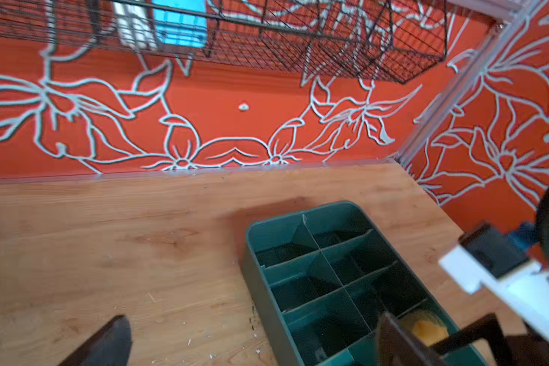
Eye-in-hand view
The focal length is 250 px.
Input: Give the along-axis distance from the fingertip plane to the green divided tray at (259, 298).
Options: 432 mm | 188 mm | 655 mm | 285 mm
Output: 188 mm
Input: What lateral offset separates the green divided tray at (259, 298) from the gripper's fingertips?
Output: Right by 16 mm.
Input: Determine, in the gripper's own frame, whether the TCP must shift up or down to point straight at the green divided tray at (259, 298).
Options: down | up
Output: down
